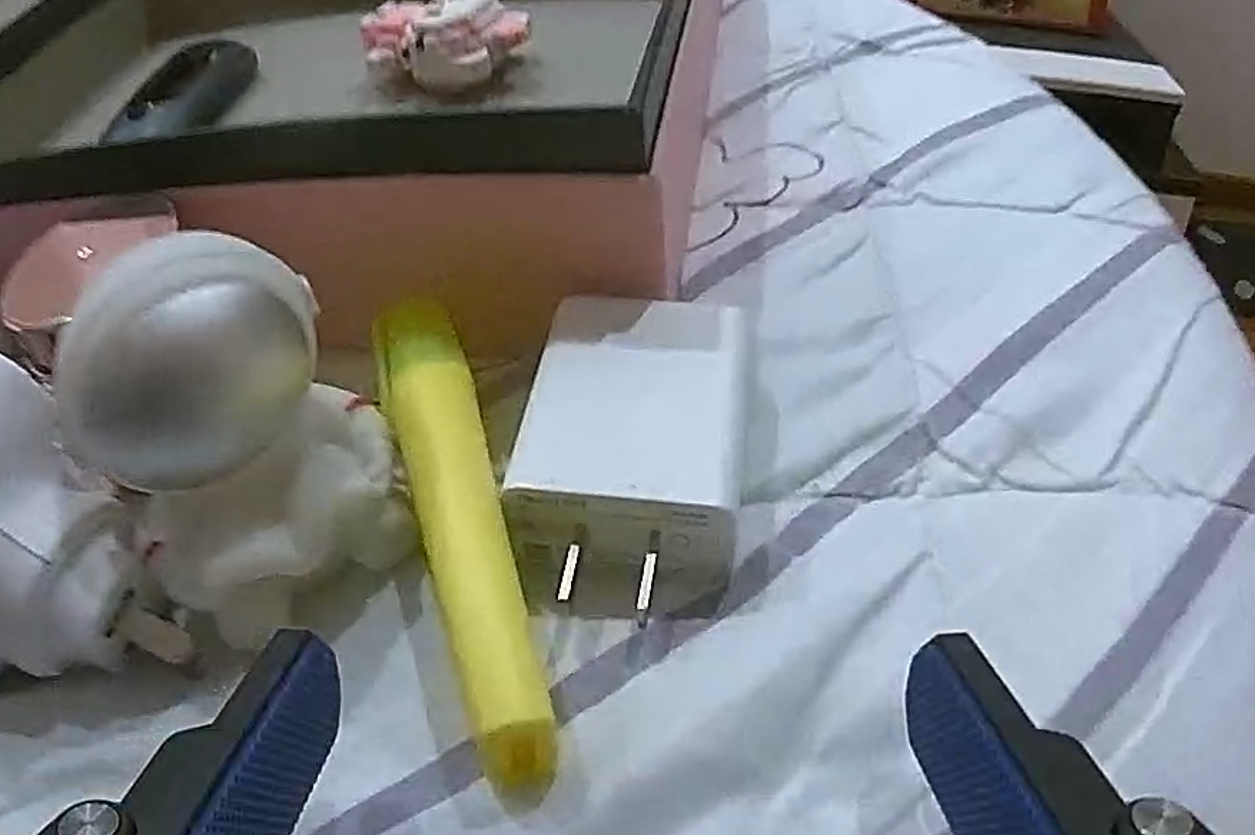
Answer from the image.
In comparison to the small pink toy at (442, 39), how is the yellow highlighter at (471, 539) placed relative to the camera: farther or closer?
closer
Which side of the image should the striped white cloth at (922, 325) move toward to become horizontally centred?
left
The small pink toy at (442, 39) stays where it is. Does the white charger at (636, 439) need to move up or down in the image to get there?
up
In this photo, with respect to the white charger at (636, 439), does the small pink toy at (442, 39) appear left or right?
left
